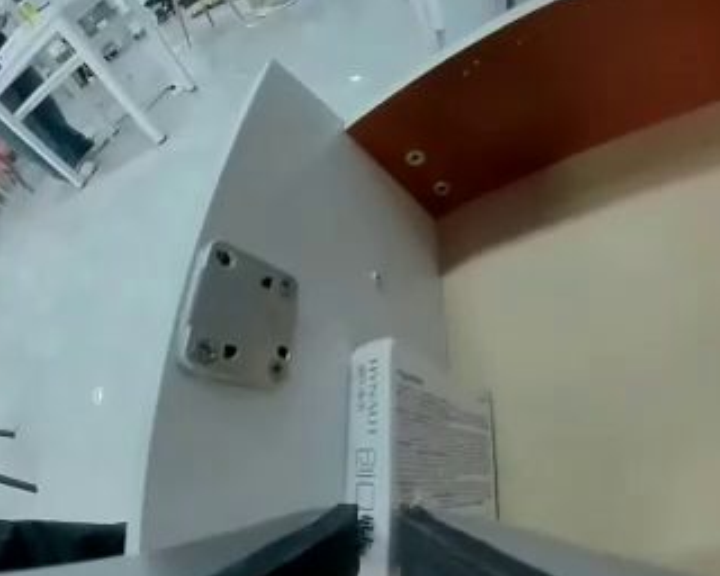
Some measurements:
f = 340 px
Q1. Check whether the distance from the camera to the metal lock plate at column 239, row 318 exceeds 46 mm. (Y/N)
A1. Y.

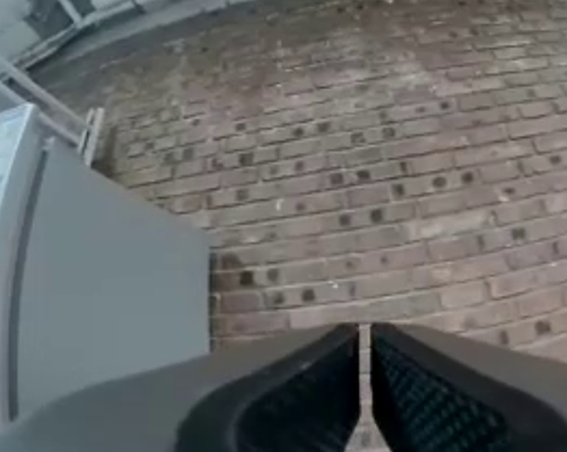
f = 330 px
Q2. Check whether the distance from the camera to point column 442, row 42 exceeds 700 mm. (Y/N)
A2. Y.

